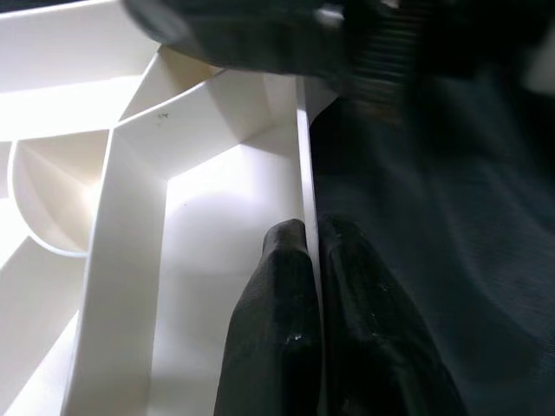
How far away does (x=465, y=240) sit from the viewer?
13.1cm

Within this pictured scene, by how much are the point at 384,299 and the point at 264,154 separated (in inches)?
3.88

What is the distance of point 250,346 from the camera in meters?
0.06

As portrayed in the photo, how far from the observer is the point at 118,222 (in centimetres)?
11.5

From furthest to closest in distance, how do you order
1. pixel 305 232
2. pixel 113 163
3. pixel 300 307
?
pixel 113 163
pixel 305 232
pixel 300 307

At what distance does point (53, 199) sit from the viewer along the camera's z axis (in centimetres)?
13.3

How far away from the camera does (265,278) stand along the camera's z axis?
6.6 centimetres

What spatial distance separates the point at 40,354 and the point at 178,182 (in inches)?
3.20

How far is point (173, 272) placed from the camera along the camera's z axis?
0.434 ft

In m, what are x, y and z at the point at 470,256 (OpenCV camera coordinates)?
(0.070, 0.018, 0.129)

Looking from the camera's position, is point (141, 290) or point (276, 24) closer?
point (276, 24)

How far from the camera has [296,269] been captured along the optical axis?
0.07 metres

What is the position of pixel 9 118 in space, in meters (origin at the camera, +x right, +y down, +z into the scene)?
(-0.139, -0.045, 0.179)

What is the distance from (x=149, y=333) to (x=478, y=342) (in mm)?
111

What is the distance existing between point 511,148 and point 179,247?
0.450 feet

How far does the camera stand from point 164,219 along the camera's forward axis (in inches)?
5.72

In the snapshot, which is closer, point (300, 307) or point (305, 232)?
point (300, 307)

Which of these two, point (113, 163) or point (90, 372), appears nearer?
point (90, 372)

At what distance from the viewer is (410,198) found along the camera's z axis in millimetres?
139

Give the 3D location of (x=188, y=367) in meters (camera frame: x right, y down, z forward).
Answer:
(-0.030, 0.053, 0.116)

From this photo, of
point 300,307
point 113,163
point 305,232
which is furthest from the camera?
point 113,163

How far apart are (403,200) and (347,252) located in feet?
0.26

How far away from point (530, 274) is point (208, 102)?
0.13 m
